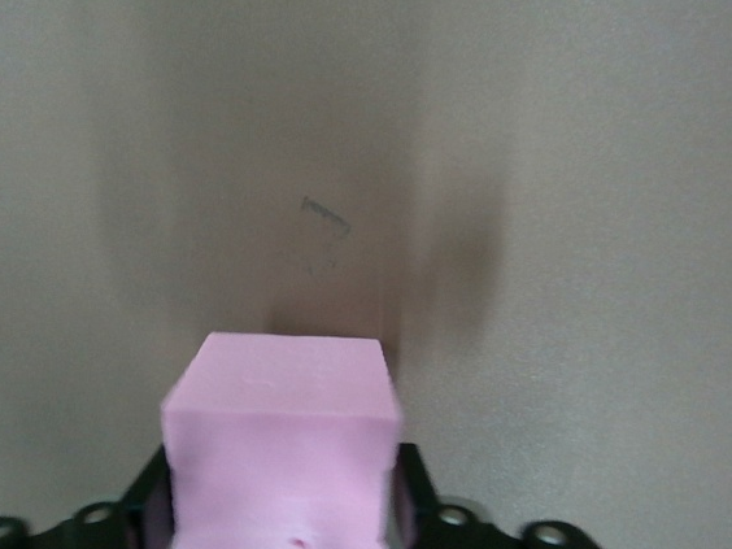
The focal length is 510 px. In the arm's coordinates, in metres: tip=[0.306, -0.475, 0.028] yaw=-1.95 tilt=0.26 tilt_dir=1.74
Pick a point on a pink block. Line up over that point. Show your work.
Pink block: pixel (282, 470)
Where the gripper would land: (289, 483)
Error right in the picture ≈ 0.007 m
Error up in the picture ≈ 0.022 m
Picture right, in the arm's axes = (cos(yaw), sin(yaw)) = (cos(-1.95), sin(-1.95)) = (-0.370, -0.929)
Picture up, in the arm's axes = (-sin(yaw), cos(yaw)) = (0.929, -0.370)
Move = error right · picture right + error up · picture up = 0.007 · (-0.370, -0.929) + 0.022 · (0.929, -0.370) = (0.018, -0.015) m
Goal = tip + move = (0.306, -0.475) + (0.018, -0.015) = (0.324, -0.490) m
Distance to move = √(0.018² + (-0.015)²) = 0.023 m
Lined up before moving (within 0.02 m)? 0.023 ≥ 0.02, so no
